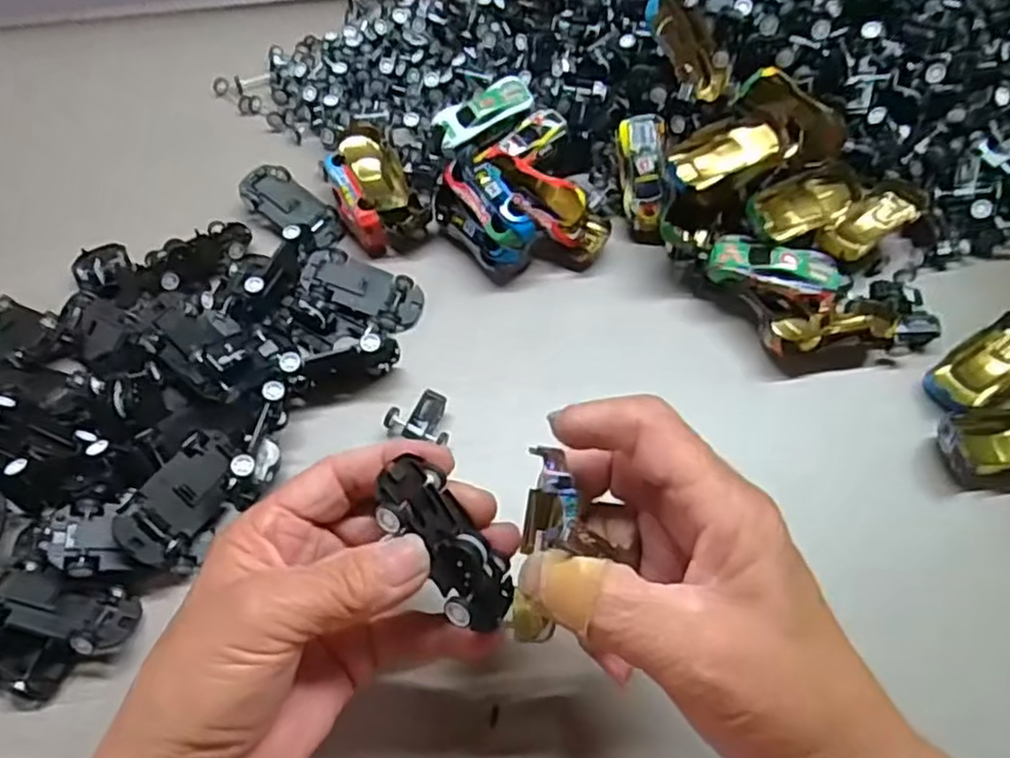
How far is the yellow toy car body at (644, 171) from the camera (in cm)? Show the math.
Edges: (640, 114), (642, 244)
Actual span ~ 7.2 cm
Apparent span = sqrt((642 - 640)**2 + (244 - 114)**2) = 130 px
Focal length ~ 710 px
Distance = focal length * actual span / apparent span = 710 * 7.2 / 130 = 39.3 cm
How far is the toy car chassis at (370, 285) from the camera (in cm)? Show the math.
Edges: (303, 266), (422, 314)
Actual span ~ 6.8 cm
Apparent span = sqrt((422 - 303)**2 + (314 - 266)**2) = 128 px
Distance = focal length * actual span / apparent span = 710 * 6.8 / 128 = 37.7 cm
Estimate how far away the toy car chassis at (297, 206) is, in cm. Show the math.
Edges: (248, 173), (335, 245)
Actual span ~ 6.5 cm
Apparent span = sqrt((335 - 248)**2 + (245 - 173)**2) = 113 px
Distance = focal length * actual span / apparent span = 710 * 6.5 / 113 = 40.8 cm
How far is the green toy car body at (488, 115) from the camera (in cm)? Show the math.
Edges: (441, 139), (531, 91)
Actual span ~ 6.1 cm
Apparent span = sqrt((531 - 441)**2 + (139 - 91)**2) = 102 px
Distance = focal length * actual span / apparent span = 710 * 6.1 / 102 = 42.5 cm
